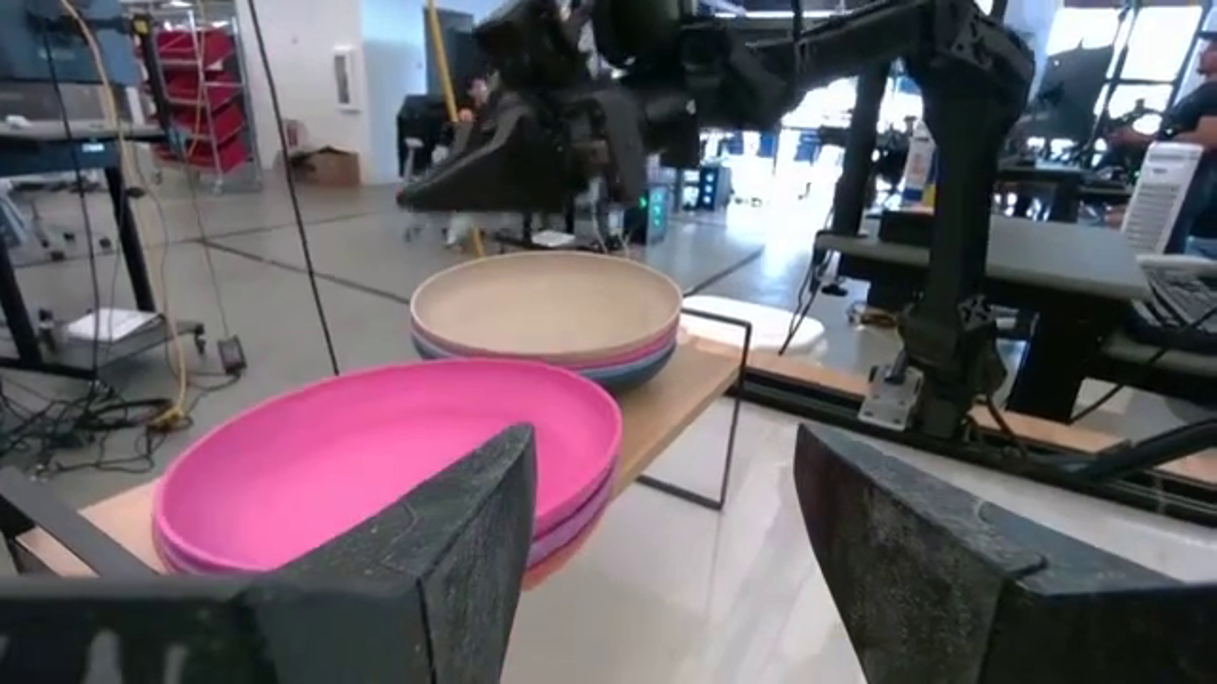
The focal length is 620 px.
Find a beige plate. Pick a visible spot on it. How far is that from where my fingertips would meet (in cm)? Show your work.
Where the fingertips would meet: at (671, 455), depth ≈ 11.0 cm
Beige plate: at (563, 306), depth ≈ 49.3 cm
Ahead = object depth - fingertip depth = 49.3 - 11.0 = 38.3 cm
Right of the fingertips ≈ -5.0 cm
Down from the fingertips ≈ -5.2 cm
Straight-line distance = √(ahead² + right² + down²) = √(38.3² + (-5.0)² + (-5.2)²) = 39.0 cm
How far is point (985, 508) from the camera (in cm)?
7.0
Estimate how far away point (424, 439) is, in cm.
32.4
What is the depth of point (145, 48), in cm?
224.4
